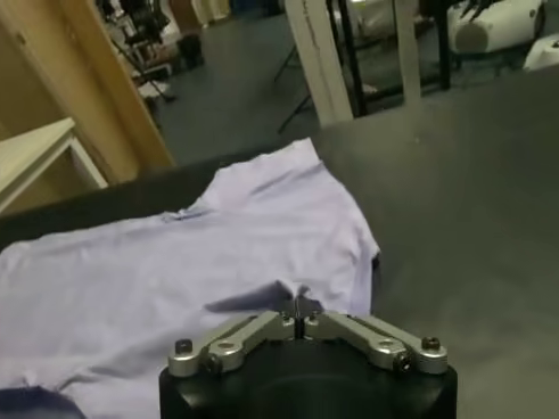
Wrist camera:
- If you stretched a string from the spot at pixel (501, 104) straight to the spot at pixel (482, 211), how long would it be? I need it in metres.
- 0.204 meters.
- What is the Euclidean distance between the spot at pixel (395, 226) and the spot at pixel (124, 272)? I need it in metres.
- 0.312 meters.
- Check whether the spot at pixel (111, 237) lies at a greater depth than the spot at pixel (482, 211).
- Yes.
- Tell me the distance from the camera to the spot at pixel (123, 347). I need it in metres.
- 0.335 meters.
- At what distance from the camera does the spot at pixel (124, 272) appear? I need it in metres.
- 0.441 meters.
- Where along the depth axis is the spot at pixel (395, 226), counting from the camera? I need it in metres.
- 0.367 meters.
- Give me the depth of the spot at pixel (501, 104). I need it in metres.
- 0.470 meters.
